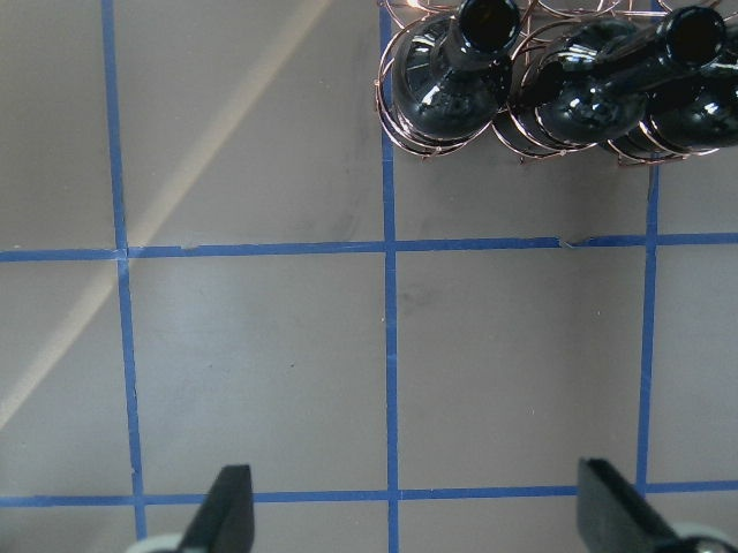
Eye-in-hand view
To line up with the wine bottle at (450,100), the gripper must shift right.
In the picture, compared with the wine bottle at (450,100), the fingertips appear lower.
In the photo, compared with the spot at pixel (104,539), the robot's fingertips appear higher.
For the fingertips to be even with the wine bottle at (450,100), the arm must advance 16 cm.
